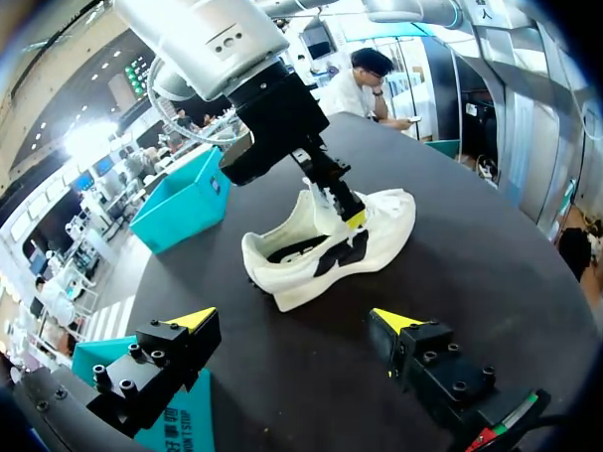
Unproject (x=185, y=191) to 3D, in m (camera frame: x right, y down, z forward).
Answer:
(-0.304, -0.094, 0.488)

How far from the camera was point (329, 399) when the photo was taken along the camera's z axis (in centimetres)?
18.5

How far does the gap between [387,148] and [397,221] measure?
0.39 metres

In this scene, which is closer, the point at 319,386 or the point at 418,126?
the point at 319,386

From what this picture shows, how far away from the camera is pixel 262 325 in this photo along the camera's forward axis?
0.962 feet

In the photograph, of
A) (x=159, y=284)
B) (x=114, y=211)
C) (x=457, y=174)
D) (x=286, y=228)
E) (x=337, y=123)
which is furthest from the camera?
(x=114, y=211)

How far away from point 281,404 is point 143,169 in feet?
21.17

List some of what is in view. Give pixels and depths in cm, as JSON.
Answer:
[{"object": "shoe", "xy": [386, 213], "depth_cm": 27.8}]

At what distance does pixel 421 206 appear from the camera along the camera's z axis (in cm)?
36.1

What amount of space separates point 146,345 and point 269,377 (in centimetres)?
23.4

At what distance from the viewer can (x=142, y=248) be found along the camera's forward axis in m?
2.58

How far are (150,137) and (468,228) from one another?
22.626ft

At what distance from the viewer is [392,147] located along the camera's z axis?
0.56 meters

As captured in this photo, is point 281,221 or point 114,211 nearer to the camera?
point 281,221

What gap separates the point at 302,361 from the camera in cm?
23.5

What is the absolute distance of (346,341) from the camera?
0.780 feet

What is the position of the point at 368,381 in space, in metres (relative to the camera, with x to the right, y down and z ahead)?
(0.080, 0.182, 0.188)

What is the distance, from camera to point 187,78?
0.12 meters
